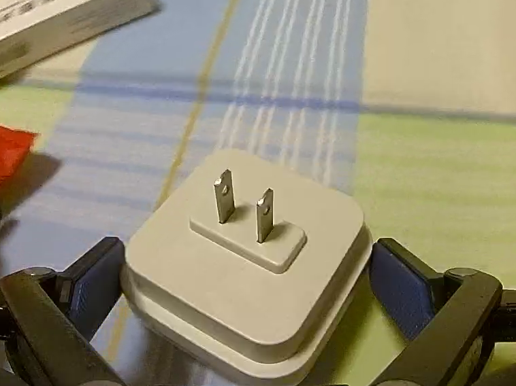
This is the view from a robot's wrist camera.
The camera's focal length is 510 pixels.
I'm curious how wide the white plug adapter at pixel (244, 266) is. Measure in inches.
2.2 inches
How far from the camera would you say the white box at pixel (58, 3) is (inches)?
10.3 inches
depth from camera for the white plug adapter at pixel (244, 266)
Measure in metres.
0.121 metres
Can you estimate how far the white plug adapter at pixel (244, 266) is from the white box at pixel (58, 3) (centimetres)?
20.2 centimetres
